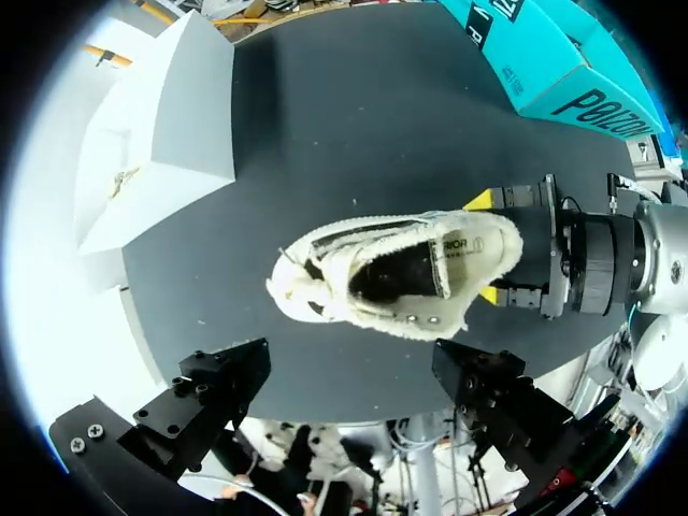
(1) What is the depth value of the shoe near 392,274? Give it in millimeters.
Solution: 187
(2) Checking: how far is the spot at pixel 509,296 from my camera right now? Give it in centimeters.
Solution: 18.7
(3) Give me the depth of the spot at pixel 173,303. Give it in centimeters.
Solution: 30.5
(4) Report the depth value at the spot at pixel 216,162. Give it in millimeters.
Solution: 216
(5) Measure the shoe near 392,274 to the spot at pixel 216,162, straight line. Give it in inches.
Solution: 9.2
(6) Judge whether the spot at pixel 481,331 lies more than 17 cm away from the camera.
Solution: yes
